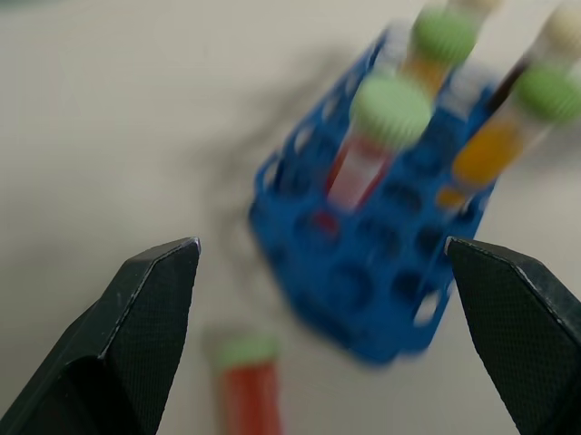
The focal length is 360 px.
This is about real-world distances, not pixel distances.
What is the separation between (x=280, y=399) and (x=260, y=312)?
4.9 centimetres

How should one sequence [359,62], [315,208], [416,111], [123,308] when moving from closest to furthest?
[123,308], [416,111], [315,208], [359,62]

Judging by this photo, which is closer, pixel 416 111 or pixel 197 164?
pixel 416 111

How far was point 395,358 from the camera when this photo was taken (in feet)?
0.69

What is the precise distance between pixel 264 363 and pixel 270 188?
0.10 meters

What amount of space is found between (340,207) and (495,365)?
14.4 centimetres

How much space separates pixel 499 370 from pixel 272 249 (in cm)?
15.4

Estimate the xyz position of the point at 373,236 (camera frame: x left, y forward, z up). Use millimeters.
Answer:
(-48, 209, -10)

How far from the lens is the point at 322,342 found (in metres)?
0.21

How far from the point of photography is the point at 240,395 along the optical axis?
0.17 m

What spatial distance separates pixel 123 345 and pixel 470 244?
0.08 metres

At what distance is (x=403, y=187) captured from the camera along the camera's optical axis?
0.23 meters

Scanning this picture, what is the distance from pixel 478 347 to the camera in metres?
0.09

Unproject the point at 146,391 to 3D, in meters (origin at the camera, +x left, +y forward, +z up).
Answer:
(0.028, 0.067, -0.033)

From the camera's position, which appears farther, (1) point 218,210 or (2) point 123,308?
(1) point 218,210

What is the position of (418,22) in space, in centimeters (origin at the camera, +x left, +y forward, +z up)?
(-7.0, 19.8, 11.0)

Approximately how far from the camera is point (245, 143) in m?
0.27

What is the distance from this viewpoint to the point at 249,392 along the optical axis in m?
0.17

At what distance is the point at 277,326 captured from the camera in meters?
0.21

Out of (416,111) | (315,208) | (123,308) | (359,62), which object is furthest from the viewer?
(359,62)

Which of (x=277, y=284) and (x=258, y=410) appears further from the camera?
(x=277, y=284)

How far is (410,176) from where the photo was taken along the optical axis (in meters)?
0.23

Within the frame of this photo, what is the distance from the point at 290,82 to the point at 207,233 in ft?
0.54
